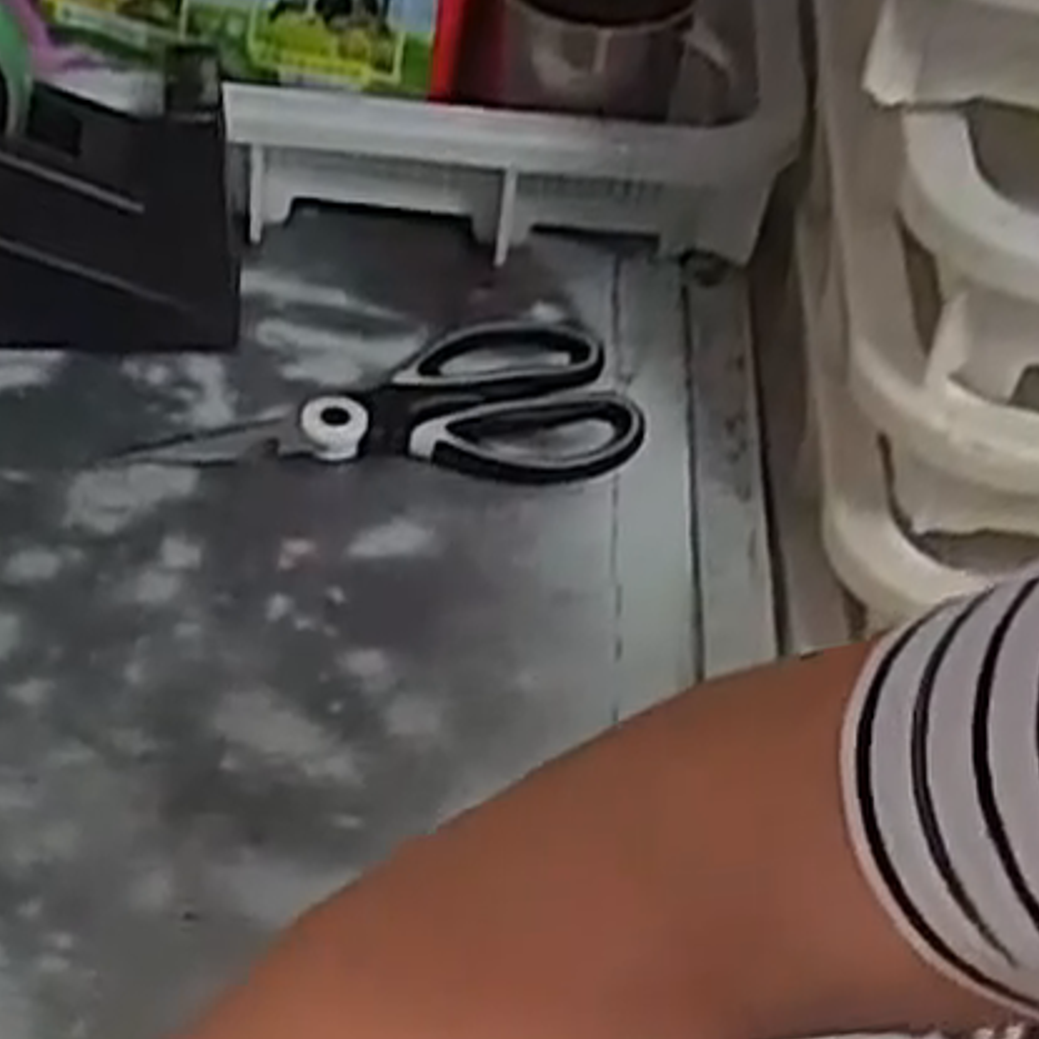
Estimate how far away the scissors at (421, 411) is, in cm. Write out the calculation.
Edge pixels: (122, 452), (641, 448)
Actual size across the view ≈ 19.3 cm
Apparent size = √((641 - 122)² + (452 - 448)²) = 519 px
Focal length ≈ 1870 px
Distance = focal length · actual size / apparent size = 1870 · 19.3 / 519 = 69.5 cm
